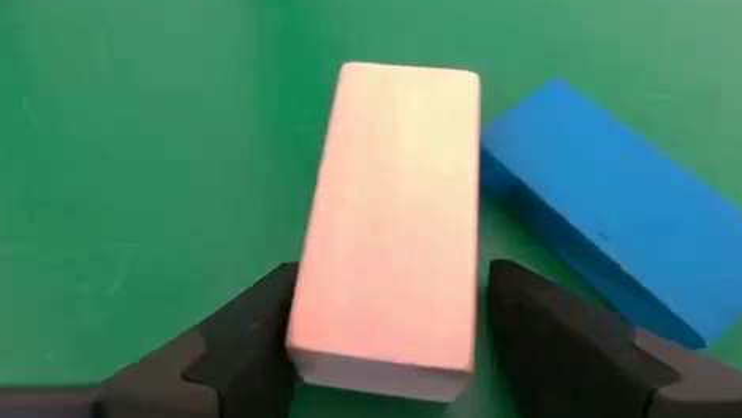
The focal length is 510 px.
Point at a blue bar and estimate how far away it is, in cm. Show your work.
Location: (627, 225)
Endpoints: (579, 274), (667, 156)
Size in pixels = sqrt((667 - 579)**2 + (274 - 156)**2) = 147 px
Actual size ~ 3.1 cm
Distance = focal length * actual size / size in pixels = 510 * 3.1 / 147 = 10.8 cm
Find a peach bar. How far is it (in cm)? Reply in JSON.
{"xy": [393, 208], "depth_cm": 8.9}
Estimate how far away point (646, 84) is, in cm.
13.7
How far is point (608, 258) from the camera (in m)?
0.098
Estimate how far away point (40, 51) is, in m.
0.153
